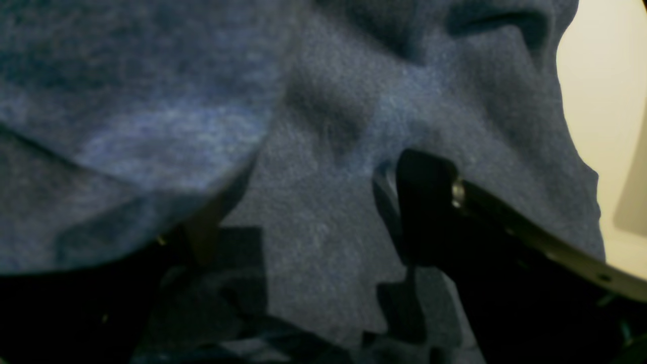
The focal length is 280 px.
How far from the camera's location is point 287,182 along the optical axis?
0.109 meters

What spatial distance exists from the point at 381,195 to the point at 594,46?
20.2 centimetres

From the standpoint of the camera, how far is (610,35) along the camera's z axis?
7.40 inches

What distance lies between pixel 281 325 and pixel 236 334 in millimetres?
16

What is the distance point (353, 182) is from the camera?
0.113m

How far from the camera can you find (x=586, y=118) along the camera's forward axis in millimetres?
185

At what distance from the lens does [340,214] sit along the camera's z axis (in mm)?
110

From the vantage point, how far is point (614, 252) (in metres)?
0.197

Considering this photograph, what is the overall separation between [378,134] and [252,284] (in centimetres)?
7.5

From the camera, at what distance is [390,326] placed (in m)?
0.109

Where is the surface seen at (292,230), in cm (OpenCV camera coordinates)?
(-1.2, 1.8, 10.5)

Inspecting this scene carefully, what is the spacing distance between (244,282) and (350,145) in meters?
0.065

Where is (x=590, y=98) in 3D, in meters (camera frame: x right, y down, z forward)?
(0.181, -0.057, 0.185)

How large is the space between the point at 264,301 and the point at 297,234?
0.026 m

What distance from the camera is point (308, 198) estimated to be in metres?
0.109

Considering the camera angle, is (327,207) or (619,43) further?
(619,43)

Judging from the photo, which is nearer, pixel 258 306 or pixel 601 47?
pixel 258 306

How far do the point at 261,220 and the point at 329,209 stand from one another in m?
0.027

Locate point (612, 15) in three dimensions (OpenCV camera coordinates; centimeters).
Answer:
(20.1, -11.6, 18.8)

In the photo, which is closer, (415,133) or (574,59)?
(415,133)

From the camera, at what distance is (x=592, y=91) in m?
0.185
